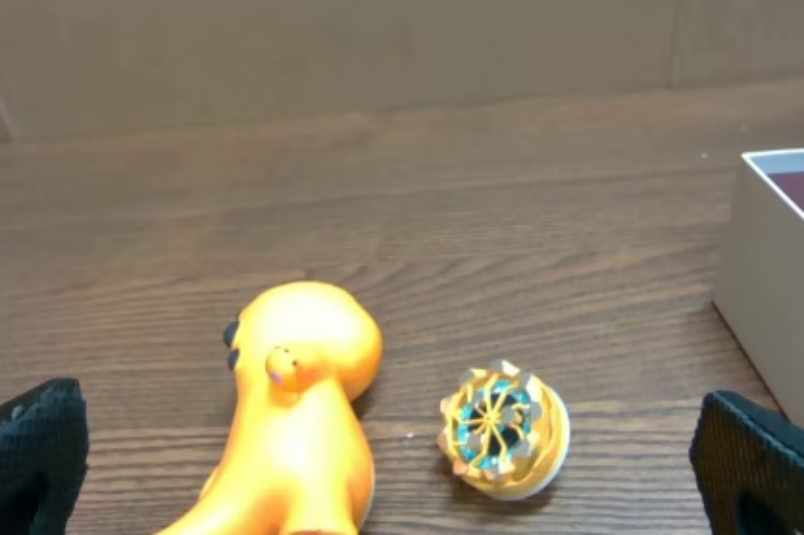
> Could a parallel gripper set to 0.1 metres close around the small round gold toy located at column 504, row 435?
Yes
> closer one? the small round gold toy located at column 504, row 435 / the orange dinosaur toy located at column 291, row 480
The orange dinosaur toy
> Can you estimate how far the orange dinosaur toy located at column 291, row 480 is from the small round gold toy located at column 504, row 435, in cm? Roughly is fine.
9 centimetres
